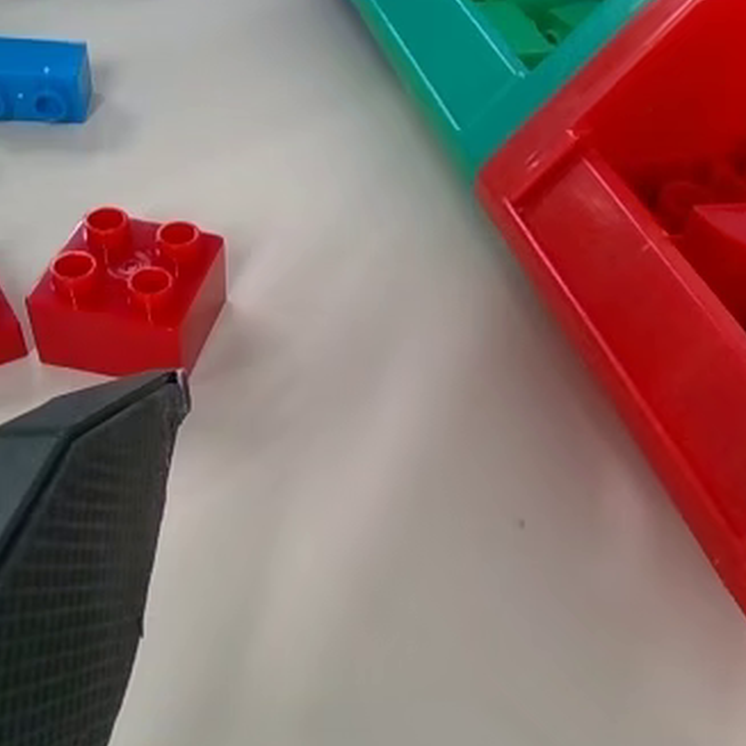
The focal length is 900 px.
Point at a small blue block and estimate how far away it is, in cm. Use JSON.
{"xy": [10, 78], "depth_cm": 24.6}
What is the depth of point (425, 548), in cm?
17.1
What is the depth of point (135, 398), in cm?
8.9
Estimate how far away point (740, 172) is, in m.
0.227
